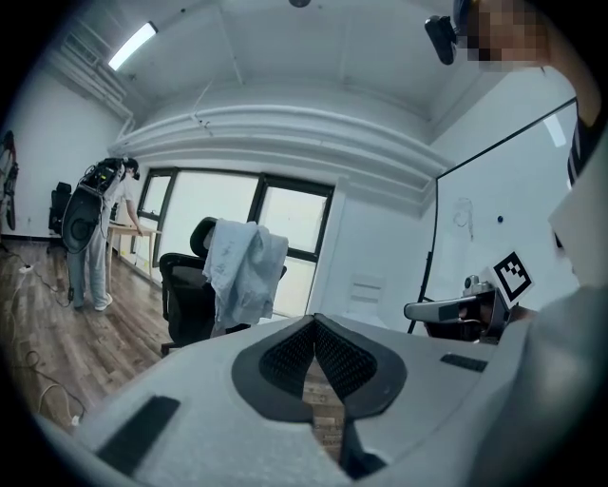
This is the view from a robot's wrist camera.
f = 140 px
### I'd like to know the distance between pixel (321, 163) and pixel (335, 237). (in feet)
2.7 ft

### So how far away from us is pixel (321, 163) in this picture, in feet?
4.6 ft

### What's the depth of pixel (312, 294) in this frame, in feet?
4.4 ft

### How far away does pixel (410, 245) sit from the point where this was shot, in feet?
4.5 ft

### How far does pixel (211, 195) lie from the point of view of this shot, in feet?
5.8 ft

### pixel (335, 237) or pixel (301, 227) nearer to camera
Pixel (335, 237)

